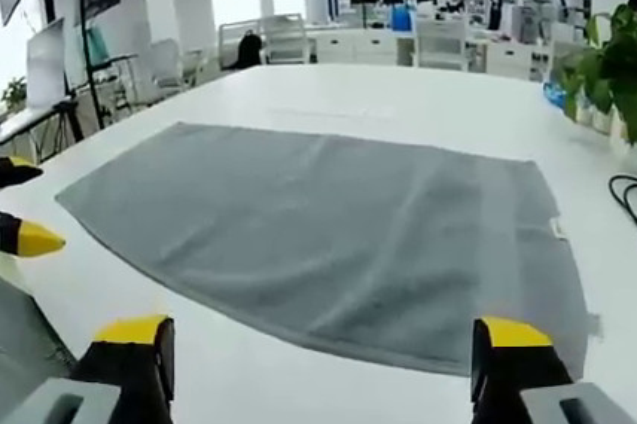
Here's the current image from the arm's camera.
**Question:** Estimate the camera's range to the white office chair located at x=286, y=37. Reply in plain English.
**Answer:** Its depth is about 2879 mm.

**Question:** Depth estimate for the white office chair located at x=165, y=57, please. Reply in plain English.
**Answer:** Roughly 3168 mm.

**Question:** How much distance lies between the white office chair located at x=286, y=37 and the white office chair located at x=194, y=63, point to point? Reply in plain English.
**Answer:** They're about 1330 mm apart.

